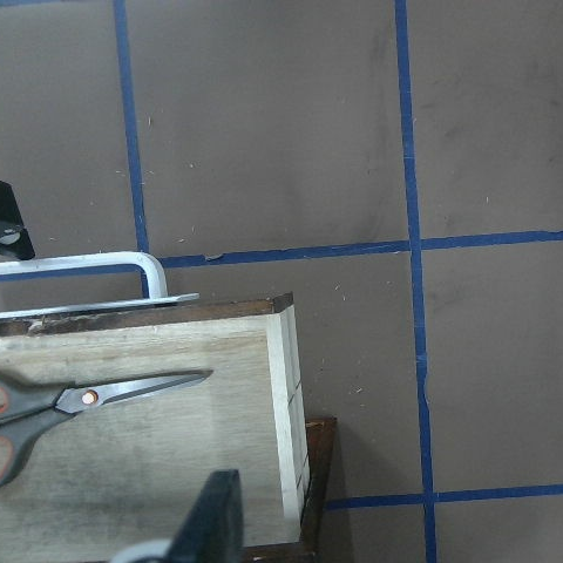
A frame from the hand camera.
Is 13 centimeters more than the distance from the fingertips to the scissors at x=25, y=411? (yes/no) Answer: no
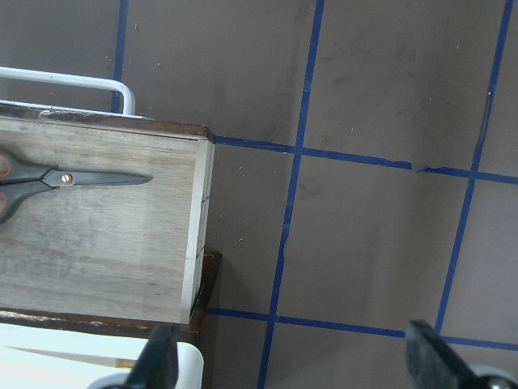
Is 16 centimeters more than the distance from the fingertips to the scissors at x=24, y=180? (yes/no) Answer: no
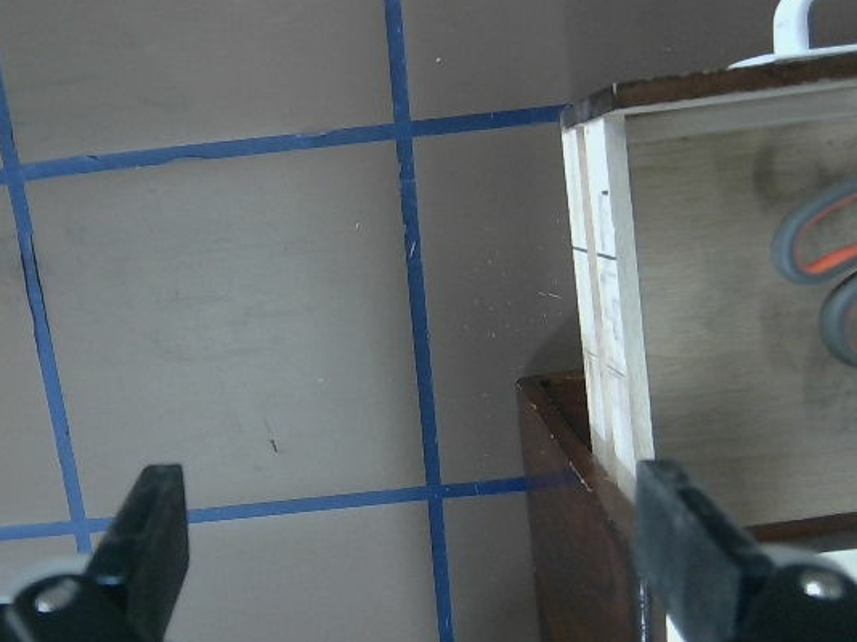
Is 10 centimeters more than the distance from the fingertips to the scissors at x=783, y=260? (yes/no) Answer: no
